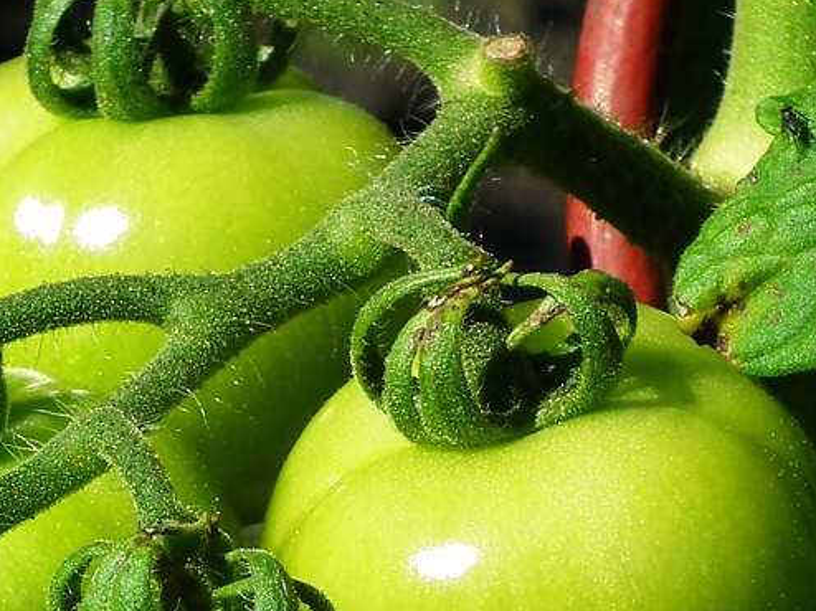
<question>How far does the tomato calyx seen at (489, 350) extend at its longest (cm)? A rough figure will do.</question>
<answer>3</answer>
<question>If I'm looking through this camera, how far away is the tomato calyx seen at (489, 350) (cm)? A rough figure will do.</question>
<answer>37</answer>
